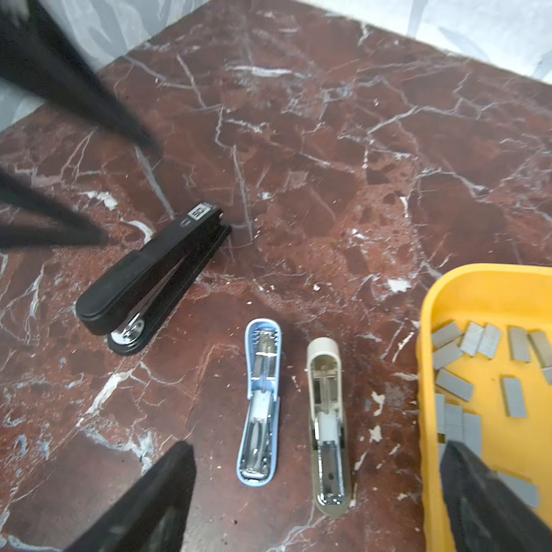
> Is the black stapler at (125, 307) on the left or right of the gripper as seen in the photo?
left
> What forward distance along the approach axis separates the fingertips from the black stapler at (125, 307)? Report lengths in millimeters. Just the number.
152
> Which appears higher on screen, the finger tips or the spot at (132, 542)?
the finger tips
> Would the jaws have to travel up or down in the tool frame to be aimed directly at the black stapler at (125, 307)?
down
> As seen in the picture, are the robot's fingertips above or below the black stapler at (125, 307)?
below
